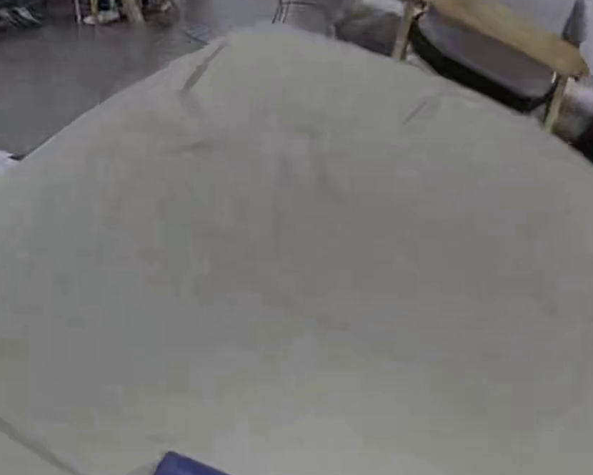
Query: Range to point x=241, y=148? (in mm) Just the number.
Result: 476
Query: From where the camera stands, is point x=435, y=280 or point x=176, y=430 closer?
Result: point x=176, y=430
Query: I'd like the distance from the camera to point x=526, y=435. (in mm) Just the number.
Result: 291
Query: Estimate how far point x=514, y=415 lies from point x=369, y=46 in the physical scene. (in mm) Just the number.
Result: 1654
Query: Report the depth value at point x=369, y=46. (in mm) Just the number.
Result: 1649
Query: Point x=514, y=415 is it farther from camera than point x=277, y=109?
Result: Nope
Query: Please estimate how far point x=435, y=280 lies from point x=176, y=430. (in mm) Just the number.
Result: 279
